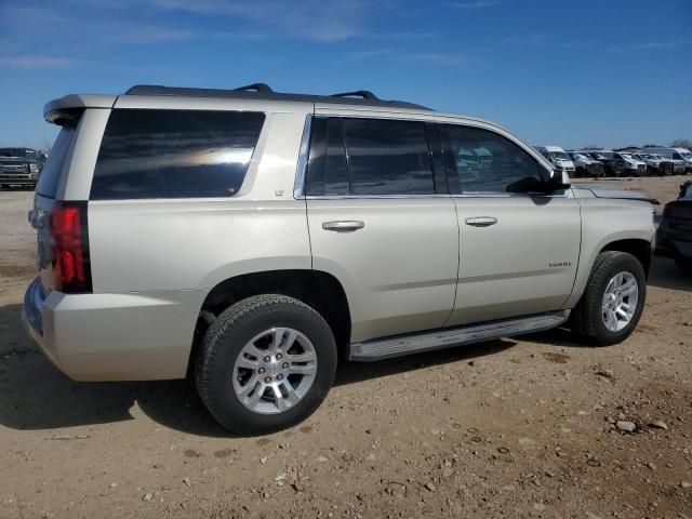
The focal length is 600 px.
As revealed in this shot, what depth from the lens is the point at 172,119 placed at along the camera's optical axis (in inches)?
127

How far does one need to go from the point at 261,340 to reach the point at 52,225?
4.11 ft

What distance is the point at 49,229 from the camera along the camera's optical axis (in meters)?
3.03

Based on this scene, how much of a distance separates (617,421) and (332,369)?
1.75 metres

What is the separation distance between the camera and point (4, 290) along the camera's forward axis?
670 cm

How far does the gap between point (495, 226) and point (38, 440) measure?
314cm

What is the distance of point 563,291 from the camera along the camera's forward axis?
4559 mm

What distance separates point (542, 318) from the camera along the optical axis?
15.0 ft

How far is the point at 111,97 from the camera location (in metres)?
3.14

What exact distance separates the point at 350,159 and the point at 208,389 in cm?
162

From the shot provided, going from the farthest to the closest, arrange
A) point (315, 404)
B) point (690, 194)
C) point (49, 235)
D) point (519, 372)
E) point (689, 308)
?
point (690, 194), point (689, 308), point (519, 372), point (315, 404), point (49, 235)

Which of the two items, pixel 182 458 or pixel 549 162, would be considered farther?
pixel 549 162

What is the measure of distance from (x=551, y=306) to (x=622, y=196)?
3.89 feet

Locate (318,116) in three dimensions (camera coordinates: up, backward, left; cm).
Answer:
(88, -366, 17)

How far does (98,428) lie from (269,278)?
1.37 m

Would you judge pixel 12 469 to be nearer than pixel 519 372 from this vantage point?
Yes

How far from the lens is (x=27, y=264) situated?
27.3 ft

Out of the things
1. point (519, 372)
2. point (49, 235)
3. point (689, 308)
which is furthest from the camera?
point (689, 308)

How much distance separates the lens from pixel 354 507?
2770mm

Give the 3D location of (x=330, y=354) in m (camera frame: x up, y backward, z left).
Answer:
(-0.57, -3.57, 0.09)

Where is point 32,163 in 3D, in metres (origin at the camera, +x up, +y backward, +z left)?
(3.89, -24.27, 12.73)

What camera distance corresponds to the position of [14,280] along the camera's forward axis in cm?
722
